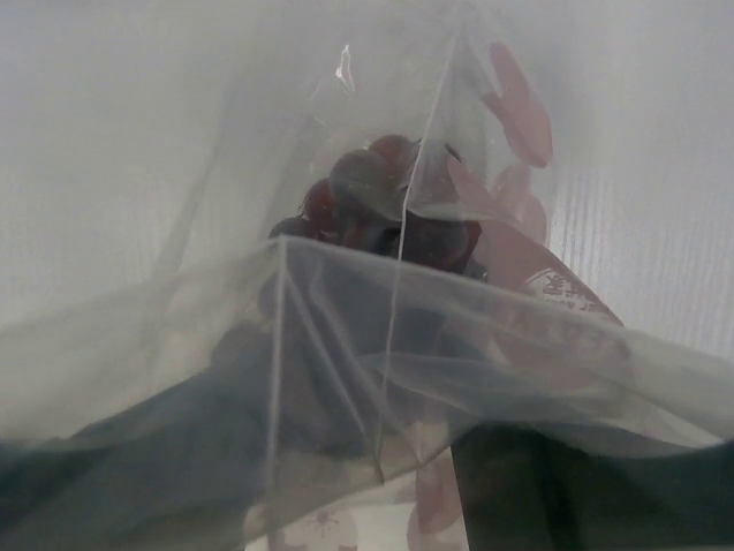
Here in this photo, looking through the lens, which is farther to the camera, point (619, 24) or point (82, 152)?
point (82, 152)

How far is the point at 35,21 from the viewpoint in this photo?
18.7 cm

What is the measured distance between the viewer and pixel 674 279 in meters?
0.187

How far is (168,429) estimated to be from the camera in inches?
2.83

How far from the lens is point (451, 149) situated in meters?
0.178

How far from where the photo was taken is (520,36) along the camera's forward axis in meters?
0.174

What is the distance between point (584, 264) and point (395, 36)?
12.1 cm

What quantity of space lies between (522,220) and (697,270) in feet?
0.254

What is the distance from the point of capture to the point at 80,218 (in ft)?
0.665

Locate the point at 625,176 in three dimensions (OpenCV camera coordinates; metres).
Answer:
(0.104, -0.040, 0.181)

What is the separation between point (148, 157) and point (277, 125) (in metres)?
0.059

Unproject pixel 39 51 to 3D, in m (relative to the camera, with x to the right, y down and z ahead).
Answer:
(-0.138, -0.095, 0.190)

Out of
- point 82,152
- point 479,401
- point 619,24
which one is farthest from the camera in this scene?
point 82,152

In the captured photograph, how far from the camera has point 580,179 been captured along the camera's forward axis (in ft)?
0.598

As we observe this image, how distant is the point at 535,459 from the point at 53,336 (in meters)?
0.224

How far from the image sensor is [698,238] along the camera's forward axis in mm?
183

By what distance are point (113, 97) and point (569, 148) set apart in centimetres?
19.1

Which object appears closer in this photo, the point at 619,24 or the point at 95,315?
the point at 619,24

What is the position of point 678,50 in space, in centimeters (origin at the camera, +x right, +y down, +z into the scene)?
(11.9, -8.6, 17.1)

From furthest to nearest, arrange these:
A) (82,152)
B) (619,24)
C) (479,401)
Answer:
(82,152) → (619,24) → (479,401)

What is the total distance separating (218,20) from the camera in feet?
0.596

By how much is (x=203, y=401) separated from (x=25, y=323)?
0.181m
